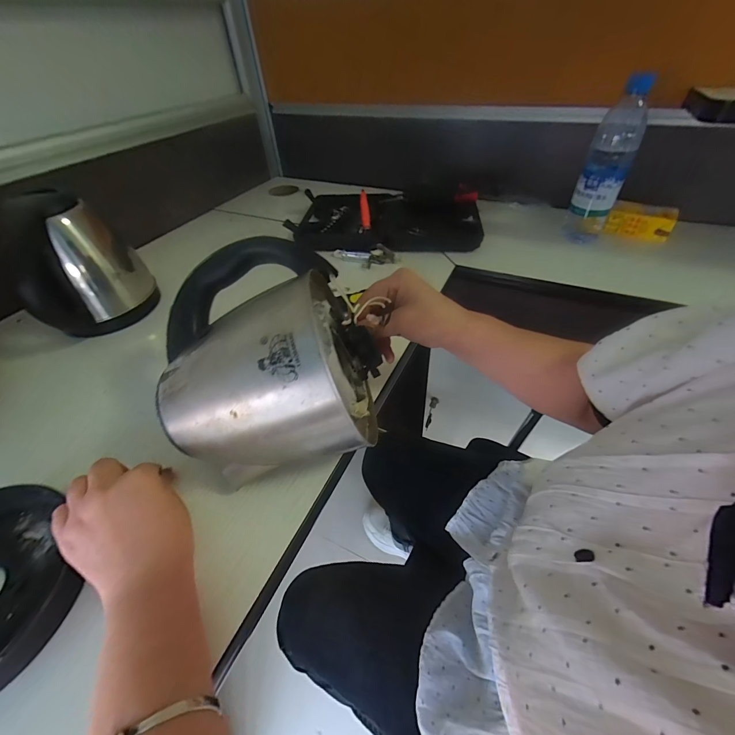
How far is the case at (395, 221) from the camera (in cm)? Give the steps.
Opposite edges: (285, 221), (483, 227)
Actual size ≈ 38.9 cm
Apparent size = √((483 − 285)² + (227 − 221)²) = 198 px
Focal length ≈ 340 px
Depth = focal length × actual size / apparent size = 340 × 38.9 / 198 = 66.8 cm
